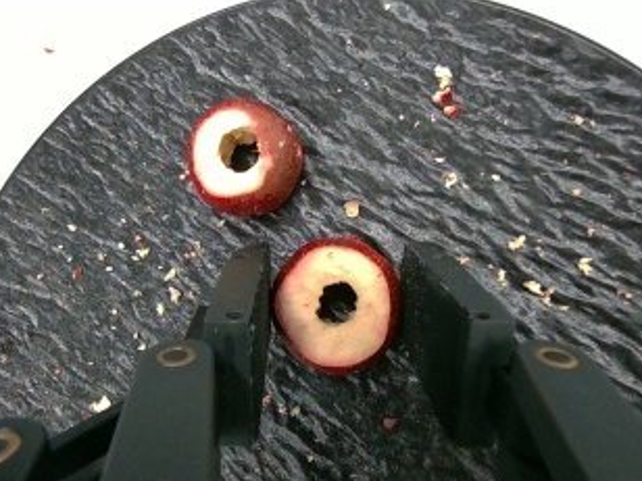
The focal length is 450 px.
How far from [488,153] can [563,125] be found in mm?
17

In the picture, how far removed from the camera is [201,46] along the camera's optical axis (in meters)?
0.125

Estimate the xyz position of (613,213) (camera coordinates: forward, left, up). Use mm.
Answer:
(105, -66, 6)

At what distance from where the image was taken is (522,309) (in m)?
0.109

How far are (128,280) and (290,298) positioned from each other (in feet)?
0.219

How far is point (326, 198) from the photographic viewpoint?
4.83 inches

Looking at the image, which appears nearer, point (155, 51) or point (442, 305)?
point (442, 305)

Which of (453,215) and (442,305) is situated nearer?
(442,305)

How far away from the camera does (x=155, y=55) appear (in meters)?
0.126

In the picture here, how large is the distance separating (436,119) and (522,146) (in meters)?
0.021

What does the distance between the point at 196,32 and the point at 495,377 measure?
11.4 cm

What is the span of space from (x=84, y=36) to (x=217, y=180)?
0.099 metres

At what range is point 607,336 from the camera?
103 mm

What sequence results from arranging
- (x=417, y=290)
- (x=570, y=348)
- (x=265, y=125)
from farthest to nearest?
(x=265, y=125) → (x=417, y=290) → (x=570, y=348)

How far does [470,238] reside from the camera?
0.374 ft

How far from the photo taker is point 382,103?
0.119 m

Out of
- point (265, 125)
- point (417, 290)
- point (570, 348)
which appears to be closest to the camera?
point (570, 348)

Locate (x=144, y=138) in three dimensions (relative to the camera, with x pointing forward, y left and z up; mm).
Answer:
(129, 51, 30)

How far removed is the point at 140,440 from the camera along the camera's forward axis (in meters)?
0.048

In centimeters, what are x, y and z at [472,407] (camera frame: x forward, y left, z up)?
(7.1, -2.3, -2.6)

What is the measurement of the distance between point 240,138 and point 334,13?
0.042m

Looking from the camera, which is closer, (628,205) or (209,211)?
(628,205)

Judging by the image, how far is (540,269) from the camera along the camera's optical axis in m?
0.109
